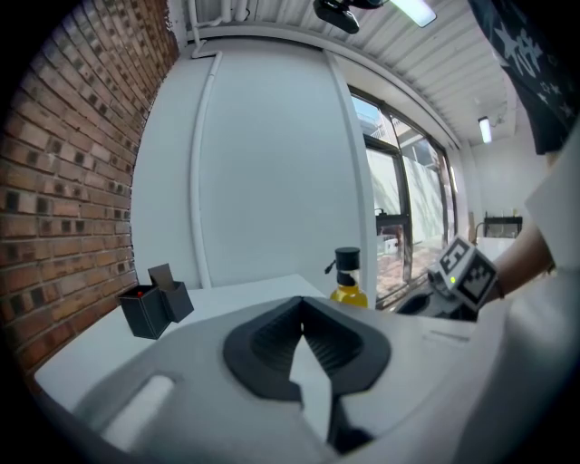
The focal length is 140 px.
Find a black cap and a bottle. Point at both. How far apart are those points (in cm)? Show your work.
Black cap: pixel (349, 255), depth ≈ 15.6 cm
Bottle: pixel (349, 294), depth ≈ 15.9 cm
Offset across the image ≈ 5.2 cm
Depth offset = 15.9 - 15.6 = 0.3 cm
Total distance = √(offset across the image² + depth offset²) = √(5.2² + 0.3²) = 5.2 cm
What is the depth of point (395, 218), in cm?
118.3
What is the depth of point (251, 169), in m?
0.590
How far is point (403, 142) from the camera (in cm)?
137.5
